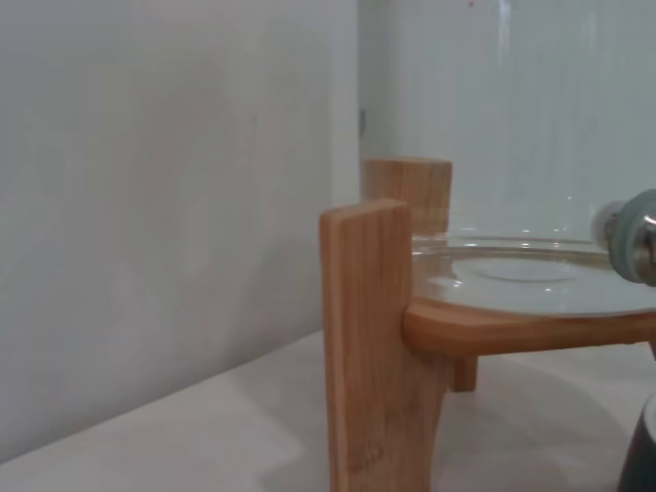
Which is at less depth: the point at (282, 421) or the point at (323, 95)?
The point at (282, 421).
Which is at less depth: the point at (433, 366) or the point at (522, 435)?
The point at (433, 366).
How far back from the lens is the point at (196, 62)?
36.8 centimeters.
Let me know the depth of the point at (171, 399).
38.8 centimeters.
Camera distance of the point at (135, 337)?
38.0 centimeters.
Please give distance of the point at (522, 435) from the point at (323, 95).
25.7 centimeters.
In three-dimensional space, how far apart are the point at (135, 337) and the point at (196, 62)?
16.9 centimeters.
